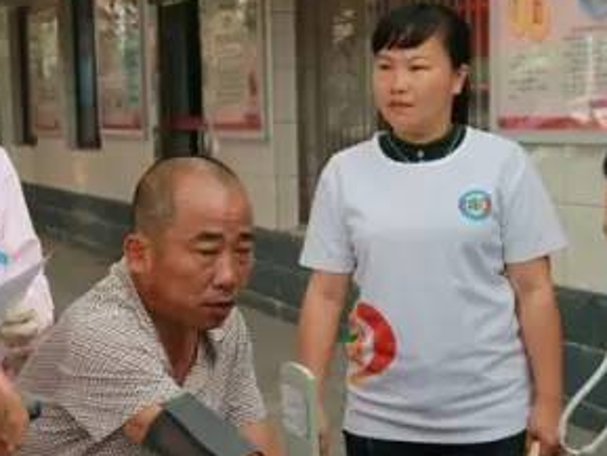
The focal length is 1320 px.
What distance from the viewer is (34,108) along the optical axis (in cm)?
1485

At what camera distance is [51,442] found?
2.10 m

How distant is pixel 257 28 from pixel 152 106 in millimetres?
2615

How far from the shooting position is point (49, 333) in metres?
2.14

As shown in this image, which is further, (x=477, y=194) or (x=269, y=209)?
(x=269, y=209)

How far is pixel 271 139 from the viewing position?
811 centimetres

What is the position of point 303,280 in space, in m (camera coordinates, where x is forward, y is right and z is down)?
(7.66, 0.00, 0.31)

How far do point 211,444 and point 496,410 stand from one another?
121cm

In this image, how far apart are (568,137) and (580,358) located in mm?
868

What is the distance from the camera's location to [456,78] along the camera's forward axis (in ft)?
10.1

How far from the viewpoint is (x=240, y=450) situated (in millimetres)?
1839

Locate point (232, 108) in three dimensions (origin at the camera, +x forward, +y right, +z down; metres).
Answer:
(8.73, -0.47, -0.79)

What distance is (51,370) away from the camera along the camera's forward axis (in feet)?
6.83

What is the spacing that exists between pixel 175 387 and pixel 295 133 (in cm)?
614

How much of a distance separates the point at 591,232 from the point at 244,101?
3734mm

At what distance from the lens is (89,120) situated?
13.0m

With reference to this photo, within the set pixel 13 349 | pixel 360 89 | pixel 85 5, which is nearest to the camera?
pixel 13 349

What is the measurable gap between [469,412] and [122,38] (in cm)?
872

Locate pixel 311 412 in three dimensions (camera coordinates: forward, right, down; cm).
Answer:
(149, 1, 21)

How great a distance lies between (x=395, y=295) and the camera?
9.67ft

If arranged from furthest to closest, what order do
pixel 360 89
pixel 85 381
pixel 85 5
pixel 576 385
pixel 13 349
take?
1. pixel 85 5
2. pixel 360 89
3. pixel 576 385
4. pixel 13 349
5. pixel 85 381

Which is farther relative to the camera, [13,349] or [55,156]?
[55,156]
